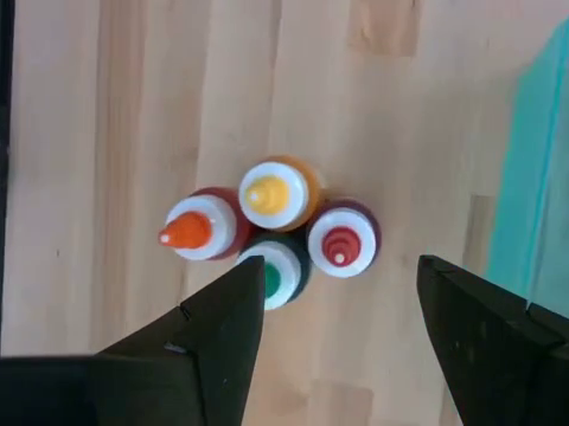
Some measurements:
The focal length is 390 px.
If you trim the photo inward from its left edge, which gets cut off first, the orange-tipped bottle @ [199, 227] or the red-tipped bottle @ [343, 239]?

the orange-tipped bottle

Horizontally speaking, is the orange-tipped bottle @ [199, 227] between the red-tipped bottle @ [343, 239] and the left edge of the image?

yes

